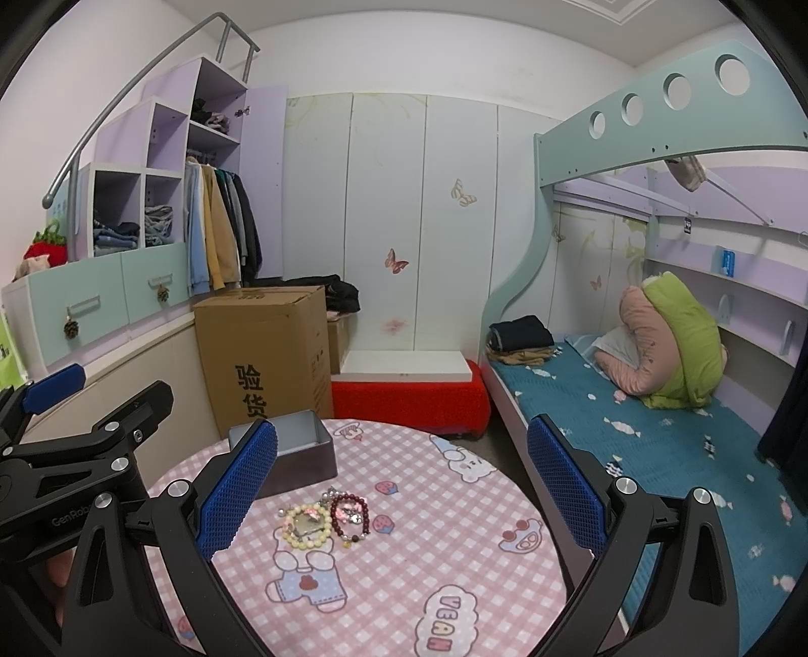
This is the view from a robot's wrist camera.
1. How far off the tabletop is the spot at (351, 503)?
0.000 meters
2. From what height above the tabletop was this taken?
0.332 meters
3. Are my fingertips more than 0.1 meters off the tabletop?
Yep
